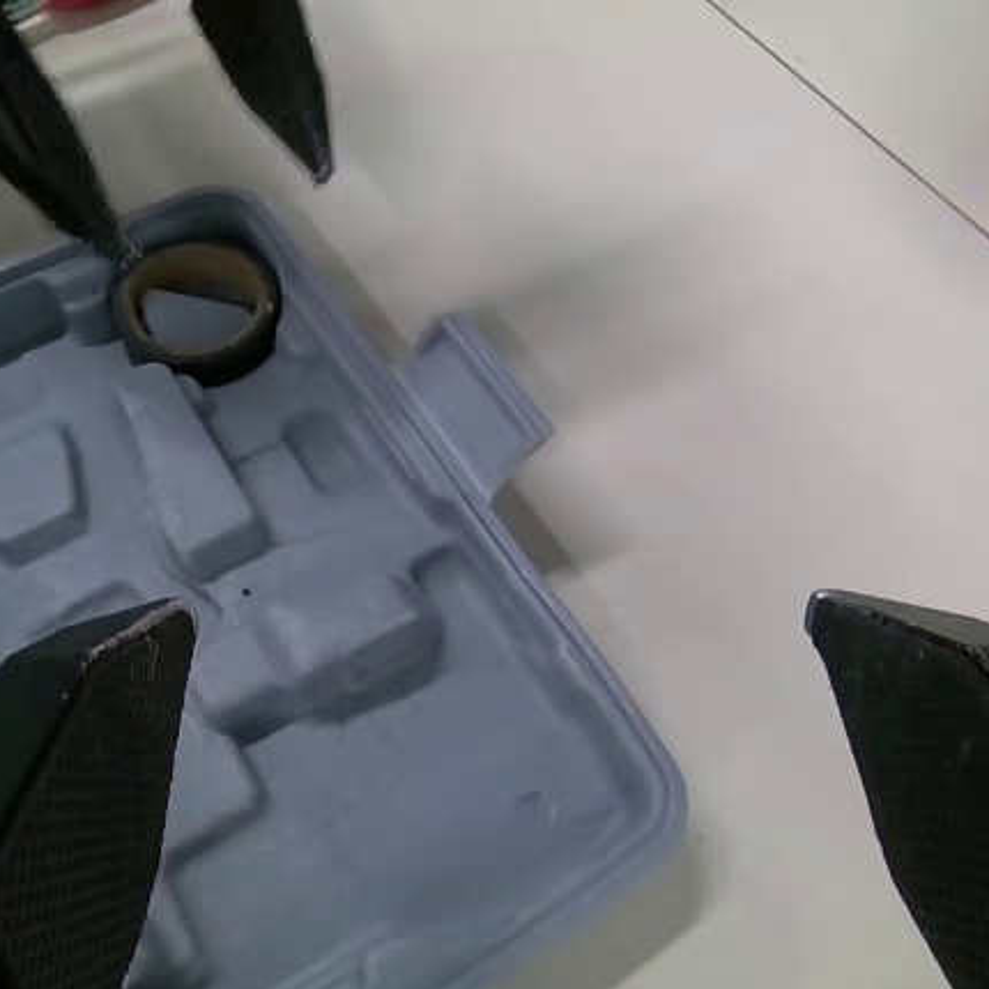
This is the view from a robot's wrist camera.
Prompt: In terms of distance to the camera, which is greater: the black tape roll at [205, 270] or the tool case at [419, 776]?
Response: the black tape roll

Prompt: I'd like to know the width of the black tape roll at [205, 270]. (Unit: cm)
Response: My estimate is 4.2 cm.

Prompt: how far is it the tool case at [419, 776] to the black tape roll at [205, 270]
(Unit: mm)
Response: Around 144 mm, point to point.

